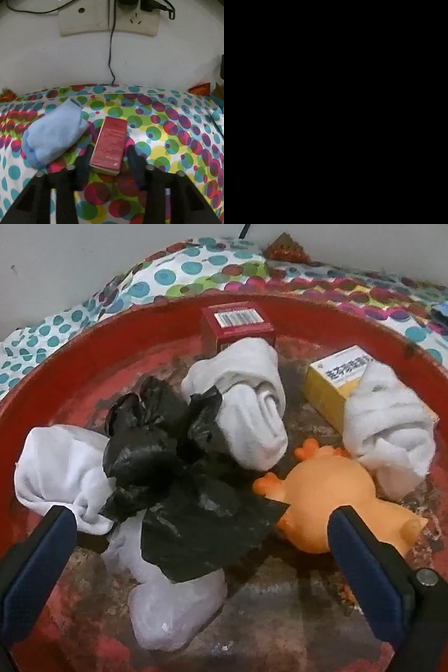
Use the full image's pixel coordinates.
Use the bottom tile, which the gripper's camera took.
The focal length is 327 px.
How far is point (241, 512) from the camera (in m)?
0.127
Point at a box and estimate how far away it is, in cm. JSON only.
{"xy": [238, 321], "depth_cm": 22.1}
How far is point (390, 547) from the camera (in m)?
0.076
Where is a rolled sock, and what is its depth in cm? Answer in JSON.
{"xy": [246, 398], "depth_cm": 16.3}
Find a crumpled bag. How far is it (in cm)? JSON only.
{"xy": [183, 477], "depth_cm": 13.8}
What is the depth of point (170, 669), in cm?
11.7
